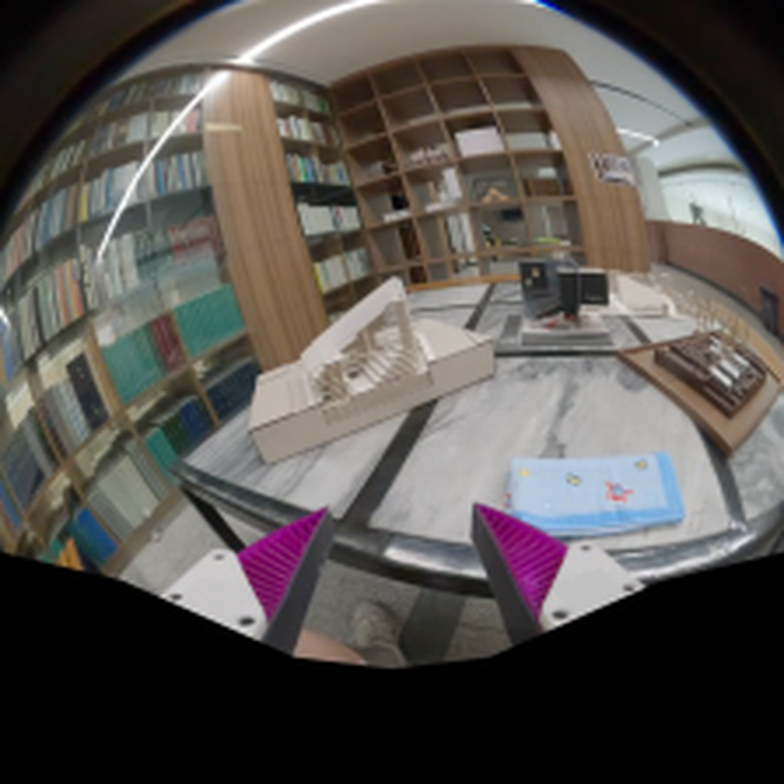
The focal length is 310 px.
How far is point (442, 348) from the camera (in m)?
0.672
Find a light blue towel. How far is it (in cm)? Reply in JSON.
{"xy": [624, 495], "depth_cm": 28.4}
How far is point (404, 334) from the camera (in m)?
0.593
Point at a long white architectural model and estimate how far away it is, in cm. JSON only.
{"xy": [376, 362], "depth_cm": 64.7}
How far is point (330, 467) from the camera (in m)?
0.527
